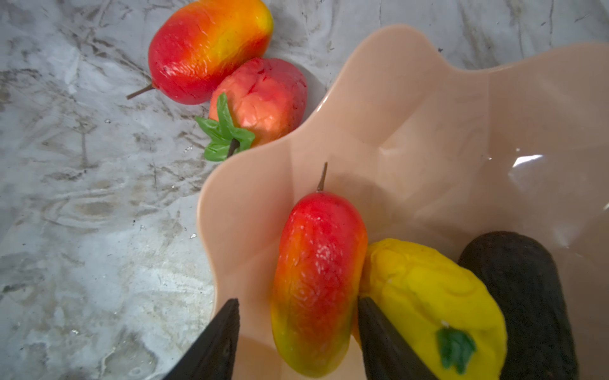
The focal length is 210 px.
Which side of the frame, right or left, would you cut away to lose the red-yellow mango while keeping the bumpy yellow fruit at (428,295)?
left

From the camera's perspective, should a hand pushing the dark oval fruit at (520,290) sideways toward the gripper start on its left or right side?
right

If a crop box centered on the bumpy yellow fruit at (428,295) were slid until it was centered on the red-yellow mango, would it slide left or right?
left

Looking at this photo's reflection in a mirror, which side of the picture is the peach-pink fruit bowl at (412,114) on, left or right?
left

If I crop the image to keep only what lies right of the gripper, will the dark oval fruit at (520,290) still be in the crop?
yes

